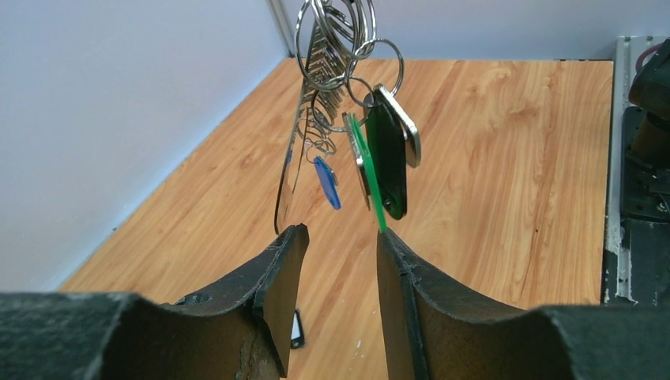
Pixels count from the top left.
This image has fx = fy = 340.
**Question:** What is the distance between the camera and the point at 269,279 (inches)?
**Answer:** 3.4 in.

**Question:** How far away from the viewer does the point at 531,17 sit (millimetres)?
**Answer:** 642 mm.

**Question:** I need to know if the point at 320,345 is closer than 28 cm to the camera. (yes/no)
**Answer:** No.

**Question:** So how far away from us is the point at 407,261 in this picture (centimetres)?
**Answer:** That's 10.2 cm.

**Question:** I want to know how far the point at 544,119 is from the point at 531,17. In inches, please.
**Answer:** Approximately 10.0 in.

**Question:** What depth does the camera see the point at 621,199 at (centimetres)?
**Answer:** About 39.7 cm from the camera.

